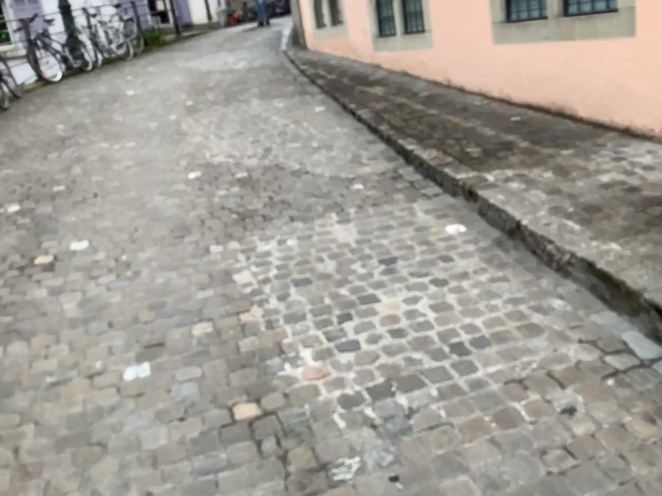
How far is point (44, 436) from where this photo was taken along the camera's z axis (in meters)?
2.30

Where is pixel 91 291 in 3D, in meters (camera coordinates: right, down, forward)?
(-1.11, 0.20, 3.28)

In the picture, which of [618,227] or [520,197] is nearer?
[618,227]

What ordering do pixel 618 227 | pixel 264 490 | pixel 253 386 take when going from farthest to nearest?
1. pixel 618 227
2. pixel 253 386
3. pixel 264 490

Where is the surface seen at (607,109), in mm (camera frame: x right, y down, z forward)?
(1717, -857, 4360)

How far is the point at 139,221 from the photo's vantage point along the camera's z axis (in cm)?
410

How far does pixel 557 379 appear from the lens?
2.31 metres

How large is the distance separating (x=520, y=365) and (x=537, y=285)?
0.62 m

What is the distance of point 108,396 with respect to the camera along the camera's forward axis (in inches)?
97.4

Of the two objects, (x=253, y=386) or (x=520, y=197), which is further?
(x=520, y=197)

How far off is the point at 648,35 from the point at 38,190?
3.98m

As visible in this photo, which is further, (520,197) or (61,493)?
(520,197)

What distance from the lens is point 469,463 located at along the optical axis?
1987 millimetres

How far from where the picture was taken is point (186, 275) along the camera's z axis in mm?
3350

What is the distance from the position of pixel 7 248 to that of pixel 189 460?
2.35m

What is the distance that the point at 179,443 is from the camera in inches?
86.8

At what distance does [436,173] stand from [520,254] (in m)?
1.24

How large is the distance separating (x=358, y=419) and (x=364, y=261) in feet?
3.89

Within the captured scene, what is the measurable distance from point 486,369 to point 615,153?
213 cm

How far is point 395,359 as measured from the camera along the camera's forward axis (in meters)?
2.51

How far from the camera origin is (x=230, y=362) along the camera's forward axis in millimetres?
2605

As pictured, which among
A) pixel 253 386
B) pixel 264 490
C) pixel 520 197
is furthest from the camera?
pixel 520 197

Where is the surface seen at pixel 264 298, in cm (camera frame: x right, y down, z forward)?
(-29, 22, 305)
